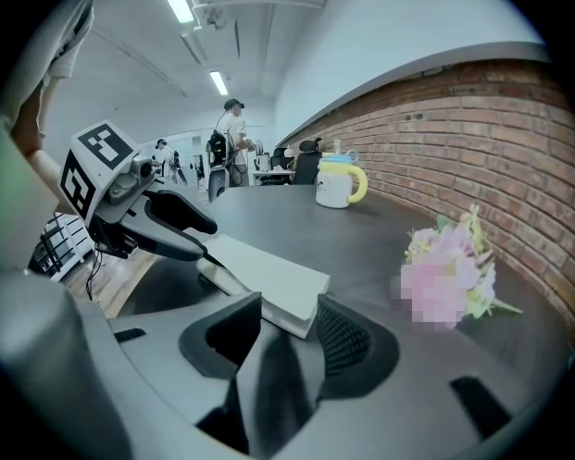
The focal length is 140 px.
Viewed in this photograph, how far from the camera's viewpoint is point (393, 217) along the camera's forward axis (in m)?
0.37

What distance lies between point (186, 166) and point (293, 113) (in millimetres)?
3946

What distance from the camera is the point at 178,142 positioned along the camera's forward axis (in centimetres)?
332.2

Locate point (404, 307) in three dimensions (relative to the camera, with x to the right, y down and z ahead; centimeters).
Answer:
(13.2, 8.9, 11.9)

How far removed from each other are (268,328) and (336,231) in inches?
9.02

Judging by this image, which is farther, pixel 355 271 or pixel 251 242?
pixel 251 242

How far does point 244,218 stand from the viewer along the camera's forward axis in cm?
35.0

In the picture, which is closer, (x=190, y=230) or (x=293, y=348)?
(x=293, y=348)

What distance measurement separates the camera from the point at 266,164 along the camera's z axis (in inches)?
86.31

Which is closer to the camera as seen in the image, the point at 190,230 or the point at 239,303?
the point at 239,303

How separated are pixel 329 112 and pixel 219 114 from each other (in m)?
3.93

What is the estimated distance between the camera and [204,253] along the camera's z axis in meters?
0.15

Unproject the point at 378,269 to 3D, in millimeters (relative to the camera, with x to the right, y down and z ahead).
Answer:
(133, 59, 181)

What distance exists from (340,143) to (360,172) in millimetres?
119

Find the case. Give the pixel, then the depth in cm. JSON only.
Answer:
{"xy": [268, 271], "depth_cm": 14.7}

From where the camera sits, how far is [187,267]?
6.97 inches

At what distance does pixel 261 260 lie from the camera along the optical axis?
0.16 metres

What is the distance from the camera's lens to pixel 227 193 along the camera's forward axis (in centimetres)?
62.8
